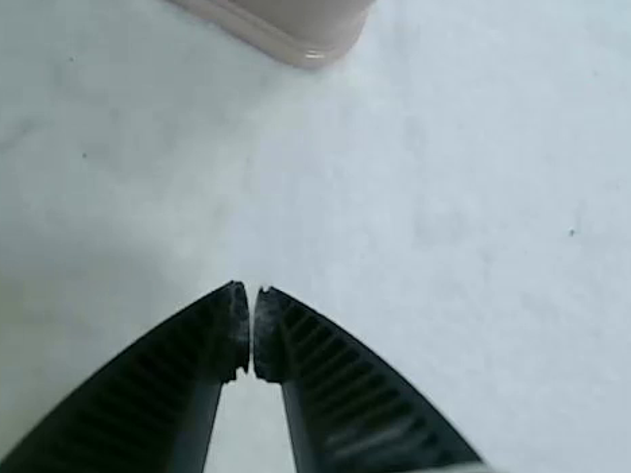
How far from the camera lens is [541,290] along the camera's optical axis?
0.195 metres

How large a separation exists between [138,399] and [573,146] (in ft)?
0.573

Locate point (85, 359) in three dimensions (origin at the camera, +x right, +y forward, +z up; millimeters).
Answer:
(-56, 145, -30)

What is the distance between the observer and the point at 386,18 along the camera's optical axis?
0.196 m

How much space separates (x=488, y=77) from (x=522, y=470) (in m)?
0.124

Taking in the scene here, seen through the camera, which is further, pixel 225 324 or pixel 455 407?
pixel 455 407

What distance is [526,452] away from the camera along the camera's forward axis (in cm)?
18.2

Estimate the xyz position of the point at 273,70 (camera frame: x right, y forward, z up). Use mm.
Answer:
(-12, 178, 49)

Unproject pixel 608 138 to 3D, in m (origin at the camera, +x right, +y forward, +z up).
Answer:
(0.103, 0.219, 0.035)

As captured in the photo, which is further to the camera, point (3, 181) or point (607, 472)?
point (607, 472)

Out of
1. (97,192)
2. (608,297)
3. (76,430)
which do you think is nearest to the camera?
(76,430)

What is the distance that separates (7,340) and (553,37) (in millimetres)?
200

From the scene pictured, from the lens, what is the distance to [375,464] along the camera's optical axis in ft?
0.282

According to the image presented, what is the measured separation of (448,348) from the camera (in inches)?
7.09

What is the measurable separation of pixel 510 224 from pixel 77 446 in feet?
0.493

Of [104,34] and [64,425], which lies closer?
[64,425]

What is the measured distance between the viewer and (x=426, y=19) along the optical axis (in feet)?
0.663

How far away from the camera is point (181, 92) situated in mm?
167

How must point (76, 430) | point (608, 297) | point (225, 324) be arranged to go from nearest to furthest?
point (76, 430)
point (225, 324)
point (608, 297)

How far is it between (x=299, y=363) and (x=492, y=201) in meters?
0.110

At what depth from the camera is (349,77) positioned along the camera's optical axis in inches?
7.35

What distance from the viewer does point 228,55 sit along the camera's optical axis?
174 millimetres

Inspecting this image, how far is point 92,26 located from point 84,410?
0.366 feet
